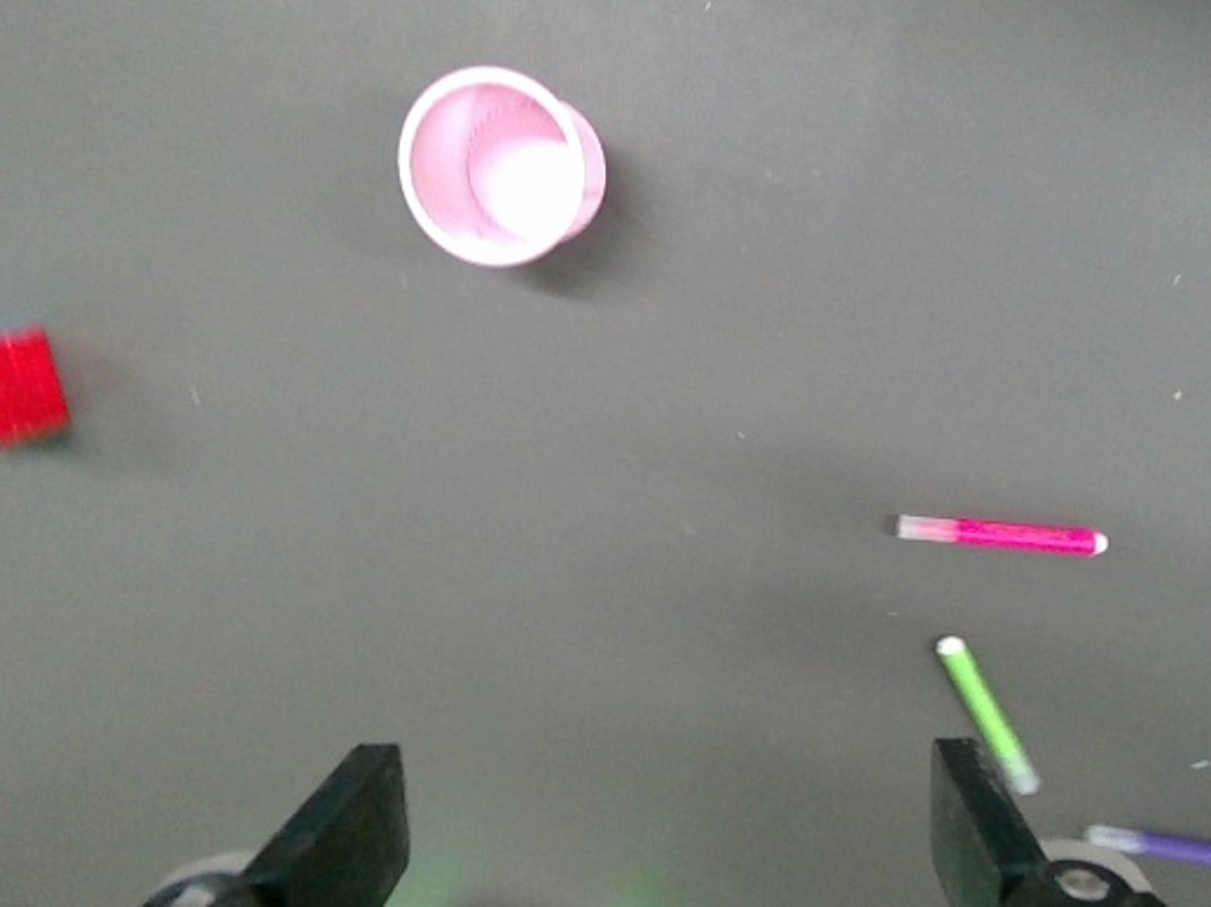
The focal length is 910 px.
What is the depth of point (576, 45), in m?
0.509
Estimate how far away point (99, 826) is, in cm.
66.9
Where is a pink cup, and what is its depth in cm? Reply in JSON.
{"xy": [501, 162], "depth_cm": 52.4}
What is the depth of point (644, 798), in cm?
65.3
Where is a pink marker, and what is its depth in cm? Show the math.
Pixel: (964, 531)
Edge pixels: (896, 528), (1106, 544)
Size in the image = sqrt((1106 - 896)^2 + (544 - 528)^2) = 211 px
Actual size: about 13.7 cm
Distance from the camera = focal length * actual size / size in the image = 910 * 13.7 / 211 = 59.1 cm
